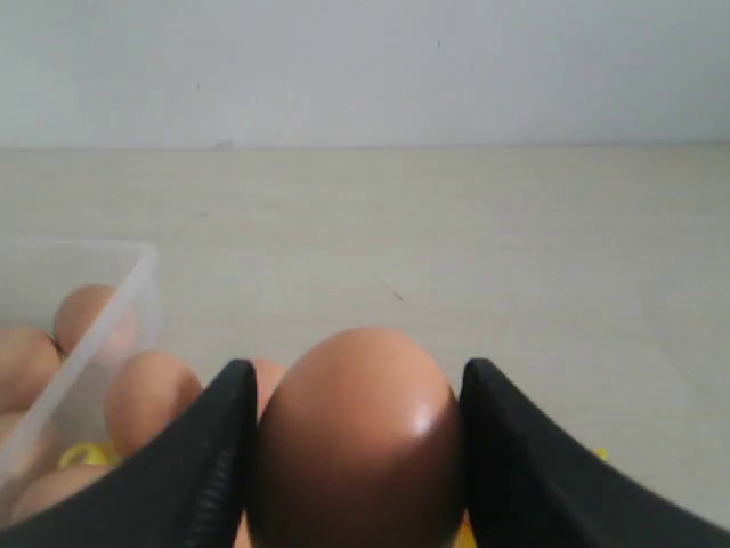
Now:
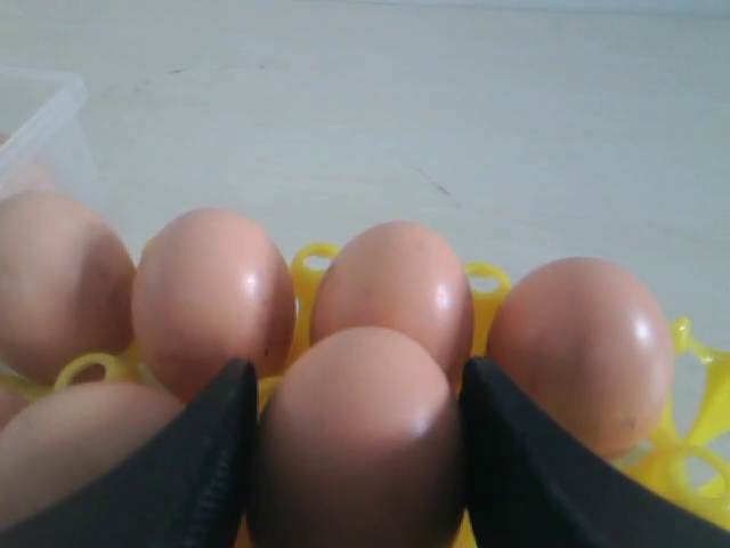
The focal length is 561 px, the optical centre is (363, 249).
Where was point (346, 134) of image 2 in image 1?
[329, 258]
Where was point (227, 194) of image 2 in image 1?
[248, 311]
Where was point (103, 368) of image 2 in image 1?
hidden
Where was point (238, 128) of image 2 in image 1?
[252, 260]
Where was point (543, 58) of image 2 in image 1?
[473, 188]
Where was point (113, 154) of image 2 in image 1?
[165, 287]
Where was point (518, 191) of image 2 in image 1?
[451, 294]
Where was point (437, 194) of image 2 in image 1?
[394, 300]
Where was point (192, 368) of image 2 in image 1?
hidden
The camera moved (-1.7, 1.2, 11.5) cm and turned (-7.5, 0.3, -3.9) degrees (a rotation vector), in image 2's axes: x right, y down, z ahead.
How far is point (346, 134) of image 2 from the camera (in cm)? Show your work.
Same point in image 1: (329, 258)
Lens distortion: small
Corrected for the turn = (329, 258) rotated by (7.5, -0.3, 3.9) degrees = (328, 182)
Parallax in y = 182 - 134 = 48 px
Pixels from centre = 182 - 249 = -67 px
Depth = (focal length * move down - pixels from centre * move ahead) / parallax = (561 * 1.2 - (-67) * 11.5) / 48 = (673.2 - (-770.5)) / 48 = 1443.7 / 48 = 30.1 cm
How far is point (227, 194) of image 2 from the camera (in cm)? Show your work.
Same point in image 1: (248, 311)
Lens distortion: small
Corrected for the turn = (248, 311) rotated by (7.5, -0.3, 3.9) degrees = (244, 229)
Parallax in y = 229 - 194 = 35 px
Pixels from centre = 229 - 249 = -20 px
Depth = (focal length * move down - pixels from centre * move ahead) / parallax = (561 * 1.2 - (-20) * 11.5) / 35 = (673.2 - (-230)) / 35 = 903.2 / 35 = 25.8 cm
